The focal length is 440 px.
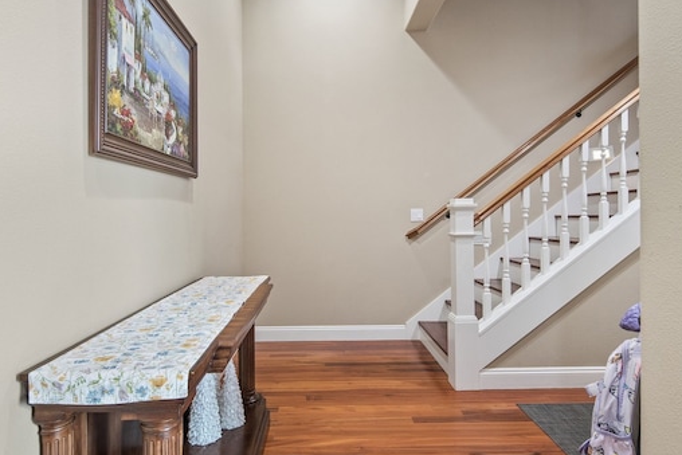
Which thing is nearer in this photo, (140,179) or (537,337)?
(140,179)

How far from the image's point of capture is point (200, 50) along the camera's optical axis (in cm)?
240

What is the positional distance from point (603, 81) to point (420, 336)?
2.64 m

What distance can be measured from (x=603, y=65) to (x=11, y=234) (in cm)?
428

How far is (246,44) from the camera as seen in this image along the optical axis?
11.9ft

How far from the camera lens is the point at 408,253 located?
3754 mm

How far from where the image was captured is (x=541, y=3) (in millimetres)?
3702

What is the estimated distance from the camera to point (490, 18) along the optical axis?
12.1 ft

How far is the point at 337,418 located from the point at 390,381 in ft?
1.95

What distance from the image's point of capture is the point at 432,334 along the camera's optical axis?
11.0 feet

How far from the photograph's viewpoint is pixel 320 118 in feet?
12.1

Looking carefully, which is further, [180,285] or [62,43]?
[180,285]

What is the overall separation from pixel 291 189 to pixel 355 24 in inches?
58.6

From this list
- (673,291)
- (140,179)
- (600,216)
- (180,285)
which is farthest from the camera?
(600,216)

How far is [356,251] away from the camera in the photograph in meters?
3.75

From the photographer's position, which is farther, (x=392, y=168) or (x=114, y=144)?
(x=392, y=168)

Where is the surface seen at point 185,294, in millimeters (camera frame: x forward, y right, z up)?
(1804, -629, -270)

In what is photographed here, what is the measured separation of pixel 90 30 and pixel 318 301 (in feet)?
9.38

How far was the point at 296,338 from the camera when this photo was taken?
375cm

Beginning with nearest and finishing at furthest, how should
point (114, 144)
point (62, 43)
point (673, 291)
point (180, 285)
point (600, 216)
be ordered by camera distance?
point (673, 291), point (62, 43), point (114, 144), point (180, 285), point (600, 216)

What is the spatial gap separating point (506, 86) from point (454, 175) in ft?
2.88

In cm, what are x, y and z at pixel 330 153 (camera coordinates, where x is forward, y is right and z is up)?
(371, -9, 62)

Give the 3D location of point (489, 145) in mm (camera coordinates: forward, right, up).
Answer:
(3748, 1254, 697)
